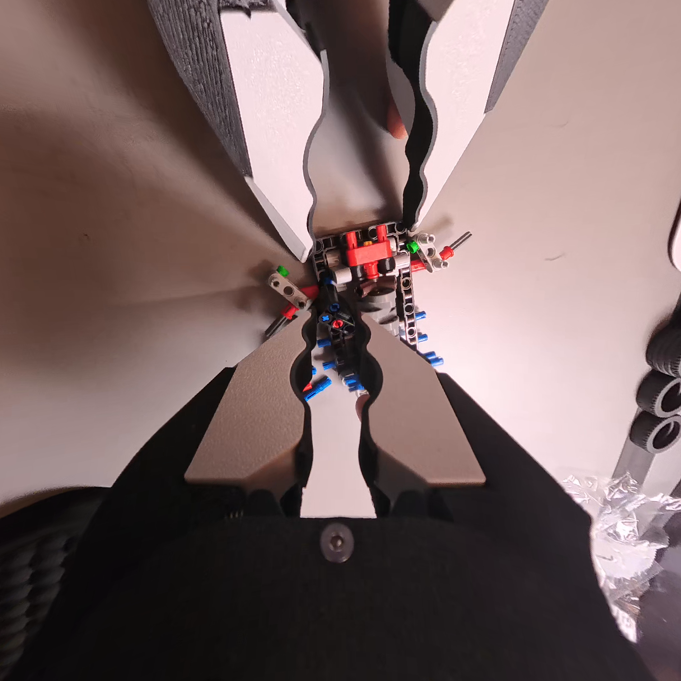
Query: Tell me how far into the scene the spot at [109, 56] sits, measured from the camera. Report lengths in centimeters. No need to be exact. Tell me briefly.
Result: Estimated at 12 centimeters.
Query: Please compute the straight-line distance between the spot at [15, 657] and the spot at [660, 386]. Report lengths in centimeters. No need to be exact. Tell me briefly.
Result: I'd say 52 centimeters.
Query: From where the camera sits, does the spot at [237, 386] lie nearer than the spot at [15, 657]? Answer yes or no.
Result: Yes
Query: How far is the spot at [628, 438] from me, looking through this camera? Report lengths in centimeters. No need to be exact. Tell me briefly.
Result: 28 centimeters.
